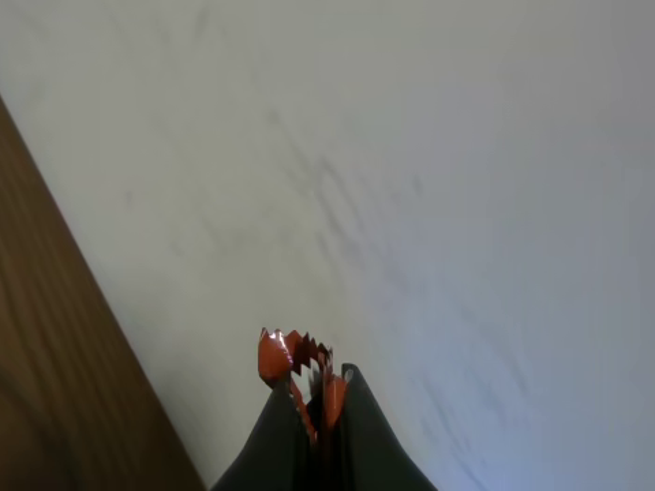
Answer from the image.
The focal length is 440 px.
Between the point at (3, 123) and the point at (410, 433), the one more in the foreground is the point at (410, 433).
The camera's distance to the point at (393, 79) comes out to 7.7 inches.
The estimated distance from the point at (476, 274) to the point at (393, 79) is 3.7 inches.
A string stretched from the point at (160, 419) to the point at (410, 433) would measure 5.2 inches.
